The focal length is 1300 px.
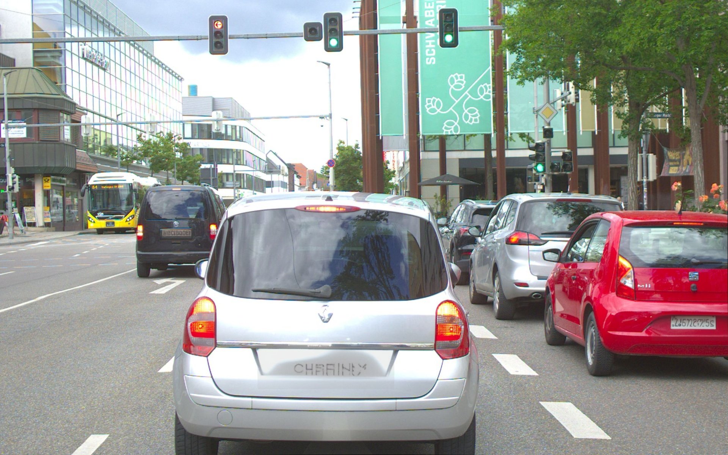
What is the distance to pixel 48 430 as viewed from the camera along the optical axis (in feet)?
28.5

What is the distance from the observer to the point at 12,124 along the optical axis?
7222 cm

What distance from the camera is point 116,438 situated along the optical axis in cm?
837

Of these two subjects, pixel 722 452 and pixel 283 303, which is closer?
pixel 283 303

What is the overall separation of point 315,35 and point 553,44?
32.0 feet

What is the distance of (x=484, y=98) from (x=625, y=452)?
57.4 meters

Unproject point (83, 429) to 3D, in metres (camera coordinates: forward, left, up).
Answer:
(8.59, 1.84, -1.36)

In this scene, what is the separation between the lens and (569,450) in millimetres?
8113

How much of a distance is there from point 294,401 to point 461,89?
58889mm

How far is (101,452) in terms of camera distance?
25.7 ft

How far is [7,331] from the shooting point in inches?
601

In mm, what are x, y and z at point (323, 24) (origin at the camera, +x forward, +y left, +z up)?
(34461, 994, 5241)

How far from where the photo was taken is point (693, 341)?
10.9m

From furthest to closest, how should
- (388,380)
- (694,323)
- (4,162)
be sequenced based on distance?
(4,162) > (694,323) > (388,380)

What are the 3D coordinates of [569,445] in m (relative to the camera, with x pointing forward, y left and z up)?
(8.28, -1.33, -1.41)

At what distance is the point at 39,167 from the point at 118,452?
6671 cm

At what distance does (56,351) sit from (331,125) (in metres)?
52.7

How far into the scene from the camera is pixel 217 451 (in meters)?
7.01

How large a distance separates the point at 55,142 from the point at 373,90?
19.2m

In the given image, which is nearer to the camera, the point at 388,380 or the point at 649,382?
the point at 388,380

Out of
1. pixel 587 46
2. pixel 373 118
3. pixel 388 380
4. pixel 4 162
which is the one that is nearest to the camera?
pixel 388 380

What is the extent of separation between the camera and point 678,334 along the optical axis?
431 inches

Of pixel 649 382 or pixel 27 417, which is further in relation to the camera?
pixel 649 382
